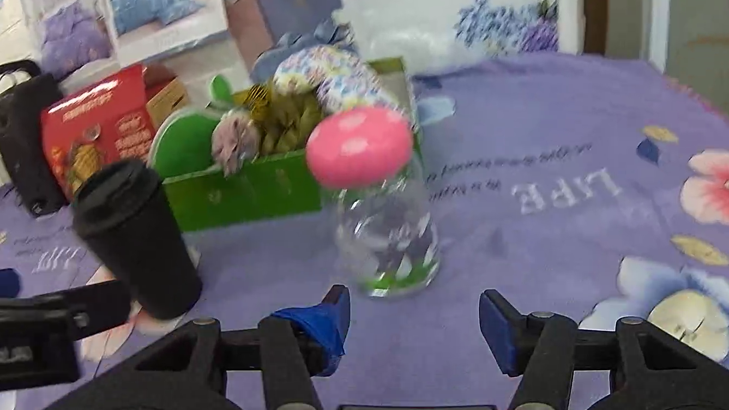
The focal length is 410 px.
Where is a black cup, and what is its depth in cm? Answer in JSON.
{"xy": [122, 215], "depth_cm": 22.5}
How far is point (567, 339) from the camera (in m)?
0.08
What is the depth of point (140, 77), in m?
0.43
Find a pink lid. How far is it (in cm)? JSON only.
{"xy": [361, 146], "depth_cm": 22.0}
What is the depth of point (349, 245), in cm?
25.9
